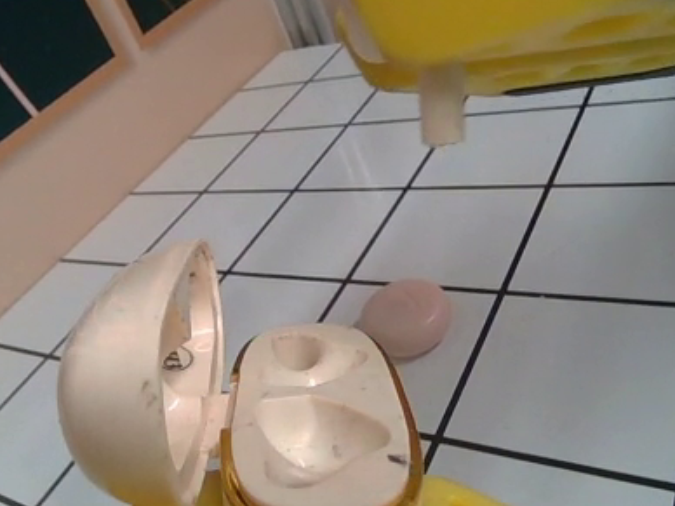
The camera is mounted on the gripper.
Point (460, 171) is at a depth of 19 inches.
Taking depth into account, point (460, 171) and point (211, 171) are 10 inches apart.
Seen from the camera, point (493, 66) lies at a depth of 4 inches.
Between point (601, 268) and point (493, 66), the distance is 11 inches.
